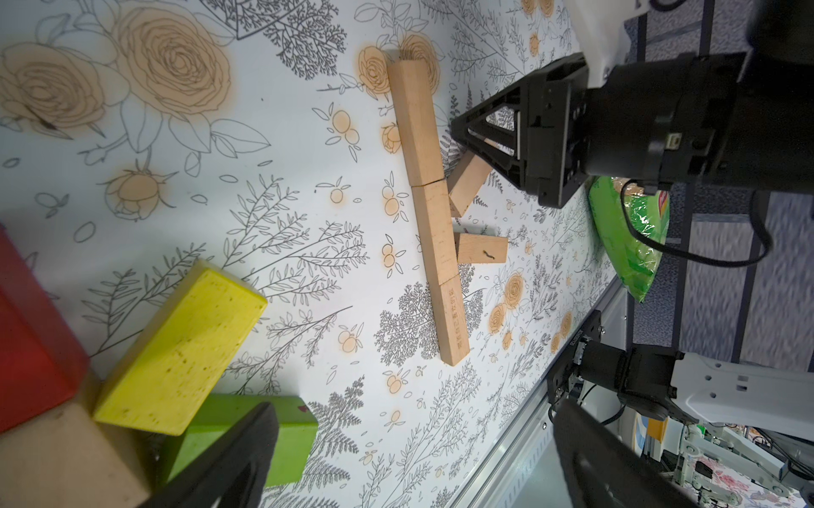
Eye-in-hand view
| TCP aim correction toward the yellow block at <181, 347> | 9.0 centimeters to the left, 0.7 centimeters up. |
| remaining fingertip advance to the yellow block at <181, 347> | 2.1 centimeters. |
